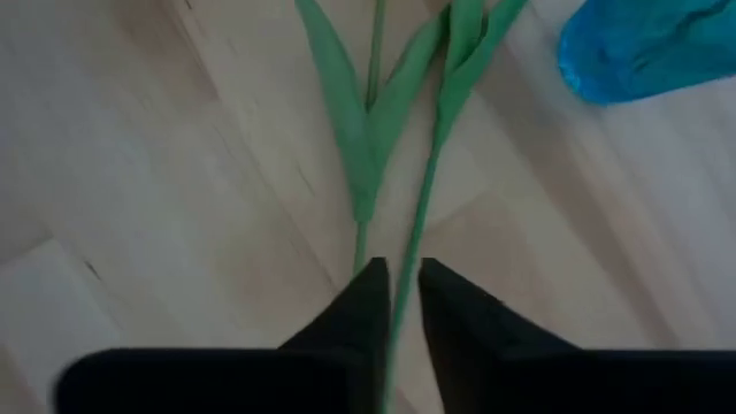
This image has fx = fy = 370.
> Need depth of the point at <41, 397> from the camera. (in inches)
6.3 inches.
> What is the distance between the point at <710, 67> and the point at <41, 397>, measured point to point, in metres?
0.297 metres.
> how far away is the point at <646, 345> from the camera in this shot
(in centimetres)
19.8 centimetres.
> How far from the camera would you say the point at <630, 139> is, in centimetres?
20.0 centimetres.
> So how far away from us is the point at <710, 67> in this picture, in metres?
0.131 metres.
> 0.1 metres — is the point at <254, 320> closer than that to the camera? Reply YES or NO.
NO.
